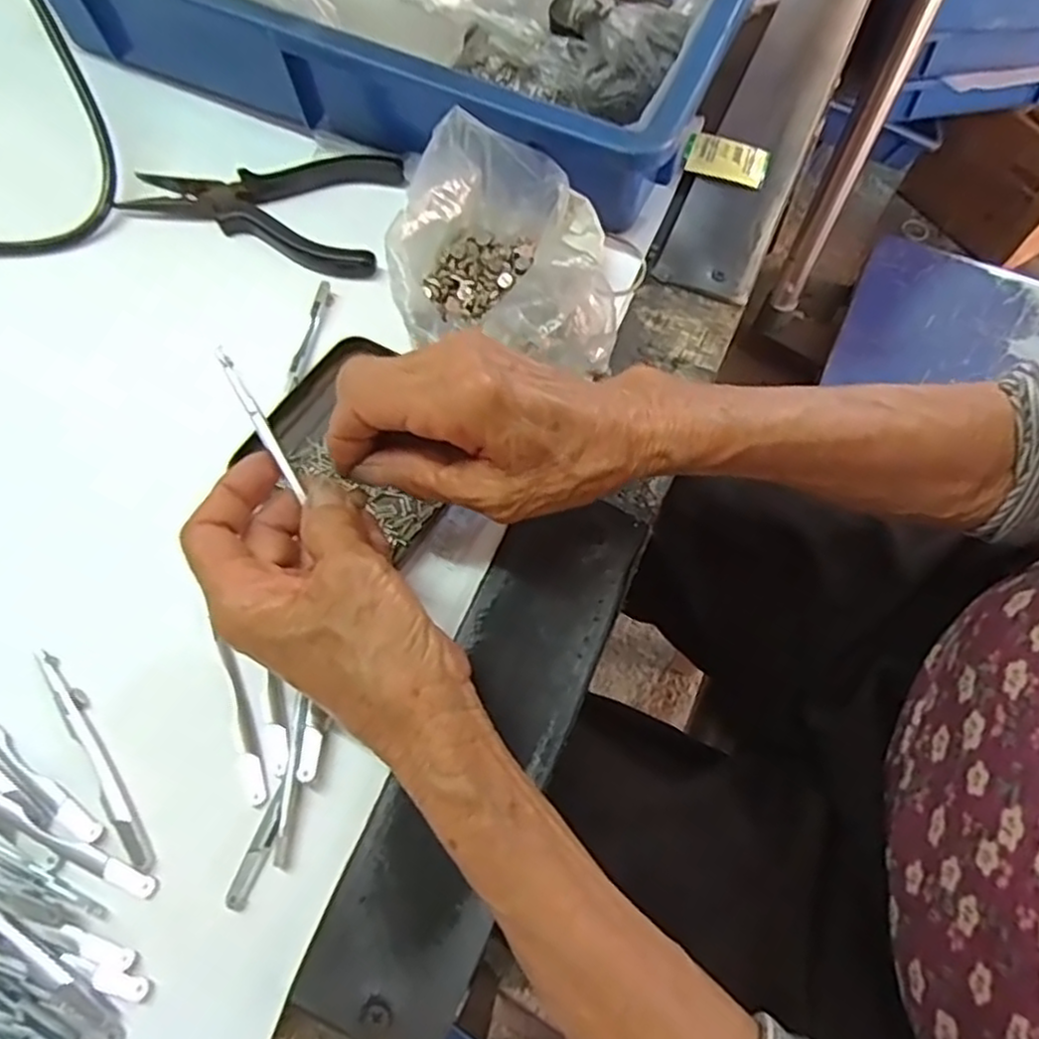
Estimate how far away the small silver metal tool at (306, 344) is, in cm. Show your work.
Edge pixels: (327, 282), (286, 394)
True size parallel to the image plane ≈ 6.2 cm
Size in pixels = √((327 - 286)² + (394 - 282)²) = 119 px
Focal length ≈ 720 px
Distance = focal length · true size / size in pixels = 720 · 6.2 / 119 = 37.5 cm
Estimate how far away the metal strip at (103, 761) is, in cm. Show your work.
Edge pixels: (49, 653), (150, 873)
True size parallel to the image plane ≈ 9.4 cm
Size in pixels = √((150 - 49)² + (873 - 653)²) = 242 px
Distance = focal length · true size / size in pixels = 720 · 9.4 / 242 = 28.0 cm
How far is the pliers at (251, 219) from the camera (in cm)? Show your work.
Edge pixels: (137, 177), (404, 177)
True size parallel to the image plane ≈ 15.1 cm
Size in pixels = 404 - 137 = 267 px
Distance = focal length · true size / size in pixels = 720 · 15.1 / 267 = 40.7 cm
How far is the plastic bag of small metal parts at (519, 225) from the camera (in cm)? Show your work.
Edge pixels: (453, 107), (605, 371)
True size parallel to the image plane ≈ 14.9 cm
Size in pixels = √((605 - 453)² + (371 - 107)²) = 305 px
Distance = focal length · true size / size in pixels = 720 · 14.9 / 305 = 35.2 cm
